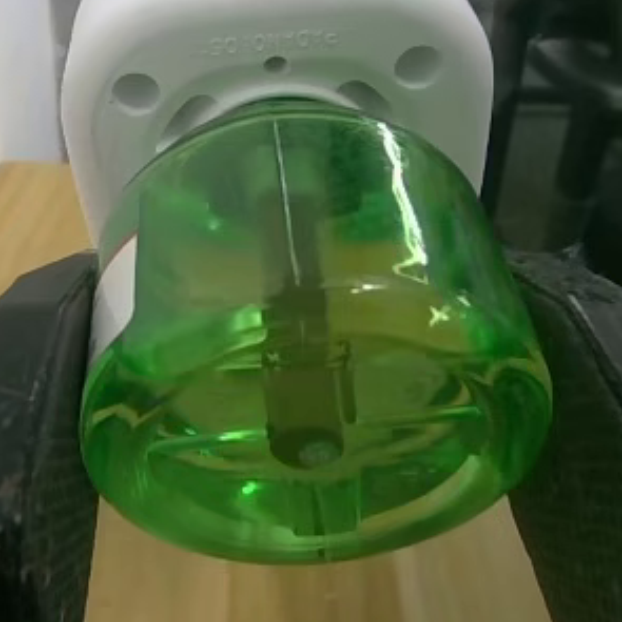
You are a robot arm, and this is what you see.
the green liquid bottle at pixel (319,386) width = 3.9 cm
